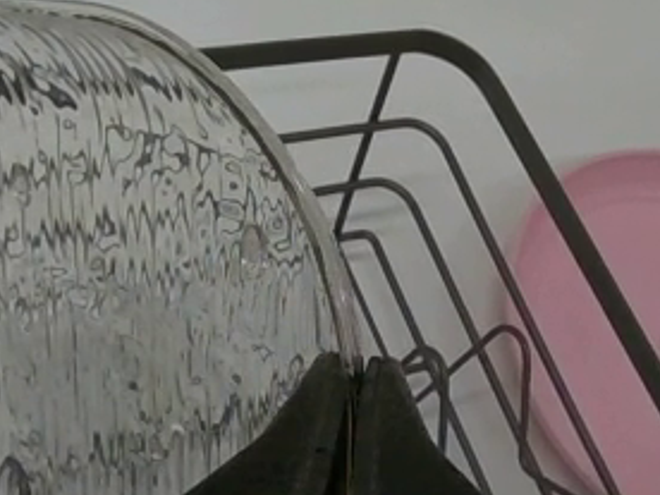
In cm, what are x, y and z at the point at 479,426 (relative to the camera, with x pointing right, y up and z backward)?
(5.9, -7.0, -36.3)

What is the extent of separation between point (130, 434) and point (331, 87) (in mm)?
283

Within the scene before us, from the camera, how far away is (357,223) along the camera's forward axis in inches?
15.89

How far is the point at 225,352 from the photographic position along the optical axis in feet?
0.575

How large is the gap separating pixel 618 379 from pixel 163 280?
264 millimetres

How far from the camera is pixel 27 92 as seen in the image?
0.176 metres

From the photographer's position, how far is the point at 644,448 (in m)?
0.373

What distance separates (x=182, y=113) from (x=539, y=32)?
0.371 meters

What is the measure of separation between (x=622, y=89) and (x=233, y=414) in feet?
1.245

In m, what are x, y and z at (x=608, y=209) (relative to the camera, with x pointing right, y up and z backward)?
(0.130, 0.018, -0.432)

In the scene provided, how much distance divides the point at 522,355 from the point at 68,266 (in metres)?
0.226

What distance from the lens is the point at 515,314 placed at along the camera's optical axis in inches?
15.23

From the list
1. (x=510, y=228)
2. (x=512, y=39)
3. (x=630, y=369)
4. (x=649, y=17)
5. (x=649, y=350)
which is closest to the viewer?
(x=649, y=350)

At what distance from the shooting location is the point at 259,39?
448 mm

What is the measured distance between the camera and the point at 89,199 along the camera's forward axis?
7.05 inches

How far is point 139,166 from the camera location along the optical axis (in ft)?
0.572

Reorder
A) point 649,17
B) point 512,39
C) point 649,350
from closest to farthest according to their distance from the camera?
1. point 649,350
2. point 512,39
3. point 649,17

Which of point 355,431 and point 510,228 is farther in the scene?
point 510,228

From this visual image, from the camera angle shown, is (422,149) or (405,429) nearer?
(405,429)

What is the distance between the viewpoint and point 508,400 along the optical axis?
370 mm

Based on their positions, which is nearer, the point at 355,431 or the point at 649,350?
the point at 355,431

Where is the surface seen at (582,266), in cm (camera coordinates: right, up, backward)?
(7.6, -0.6, -27.9)

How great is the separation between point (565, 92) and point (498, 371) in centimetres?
17.7
